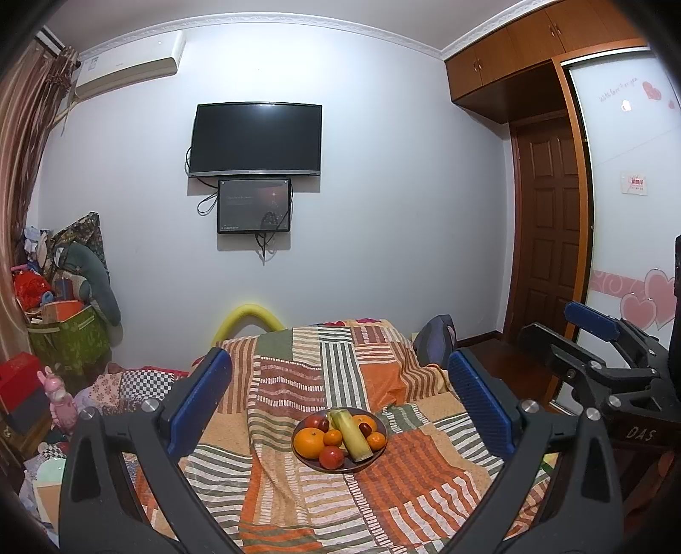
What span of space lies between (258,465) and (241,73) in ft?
5.998

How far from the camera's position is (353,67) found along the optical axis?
1355 mm

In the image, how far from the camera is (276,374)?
62.7cm

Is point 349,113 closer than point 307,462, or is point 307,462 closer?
point 307,462

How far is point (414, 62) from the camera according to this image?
1.470 metres

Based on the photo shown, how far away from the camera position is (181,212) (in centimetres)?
123.1

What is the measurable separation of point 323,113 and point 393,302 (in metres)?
1.298

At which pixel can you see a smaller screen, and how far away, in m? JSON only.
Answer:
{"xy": [253, 206], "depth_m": 1.281}

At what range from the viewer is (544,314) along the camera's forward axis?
167.6 cm

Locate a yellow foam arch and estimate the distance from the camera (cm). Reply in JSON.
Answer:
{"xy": [247, 320], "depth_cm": 143.0}

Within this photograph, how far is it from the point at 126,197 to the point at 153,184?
0.198 metres

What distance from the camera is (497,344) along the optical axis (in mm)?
2072

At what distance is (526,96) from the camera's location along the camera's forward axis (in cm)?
119.8

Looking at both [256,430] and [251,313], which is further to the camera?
[251,313]

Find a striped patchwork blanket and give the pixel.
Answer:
[425,494]

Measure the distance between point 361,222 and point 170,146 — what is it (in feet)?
4.114

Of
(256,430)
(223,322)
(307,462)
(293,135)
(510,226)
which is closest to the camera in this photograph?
(307,462)

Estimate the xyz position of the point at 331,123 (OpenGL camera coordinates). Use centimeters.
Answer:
(-5.9, 91.6, -140.0)

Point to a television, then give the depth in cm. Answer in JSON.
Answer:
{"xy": [255, 140], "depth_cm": 122.4}

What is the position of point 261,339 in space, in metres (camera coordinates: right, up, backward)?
(-0.242, -0.195, -0.760)

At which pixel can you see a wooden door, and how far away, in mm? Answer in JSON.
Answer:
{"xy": [549, 238], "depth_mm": 1609}

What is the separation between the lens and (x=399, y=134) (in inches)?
60.76
